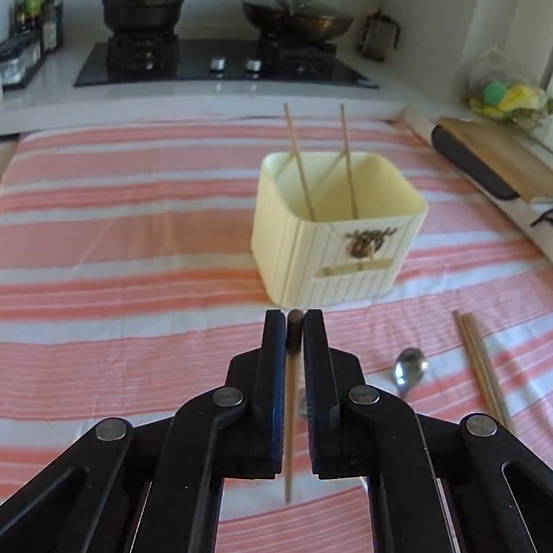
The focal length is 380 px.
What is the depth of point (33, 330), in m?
0.314
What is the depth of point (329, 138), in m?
0.760
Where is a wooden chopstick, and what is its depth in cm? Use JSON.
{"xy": [342, 105], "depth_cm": 82.8}
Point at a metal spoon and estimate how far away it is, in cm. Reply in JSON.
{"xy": [410, 365], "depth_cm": 35.1}
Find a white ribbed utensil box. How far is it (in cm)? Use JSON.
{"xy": [332, 259], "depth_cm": 36.9}
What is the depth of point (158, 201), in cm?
50.6
